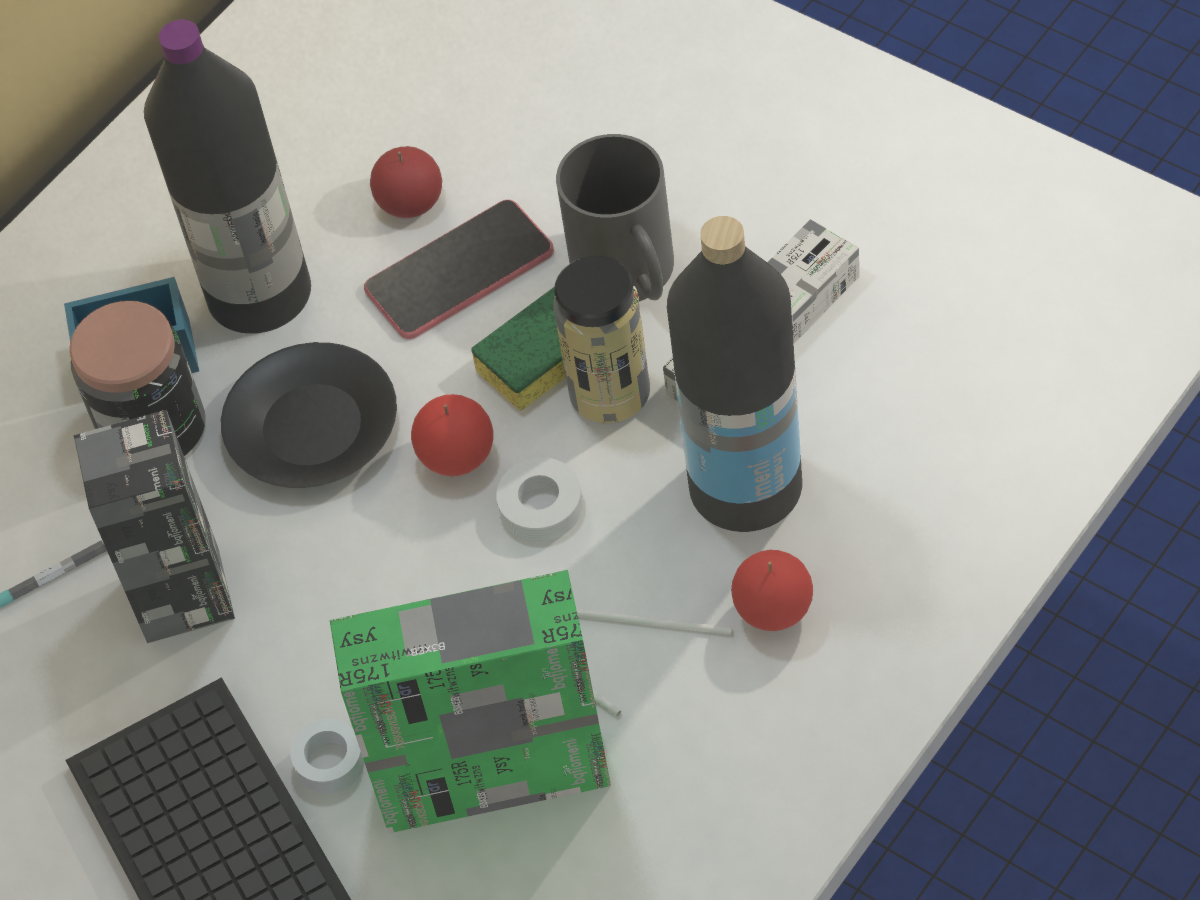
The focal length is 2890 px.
* **the box at pixel (x=154, y=525) real width:** 8 cm
* **the plate at pixel (x=308, y=415) width estimate:** 14 cm
* **the bottle at pixel (x=736, y=382) breadth:** 9 cm
